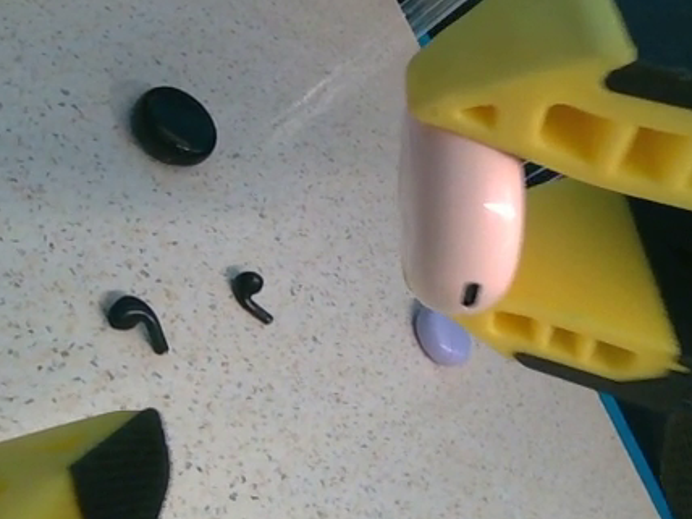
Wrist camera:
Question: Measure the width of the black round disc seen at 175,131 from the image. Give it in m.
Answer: 0.046 m.

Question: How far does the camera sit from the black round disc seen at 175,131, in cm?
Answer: 34.7 cm.

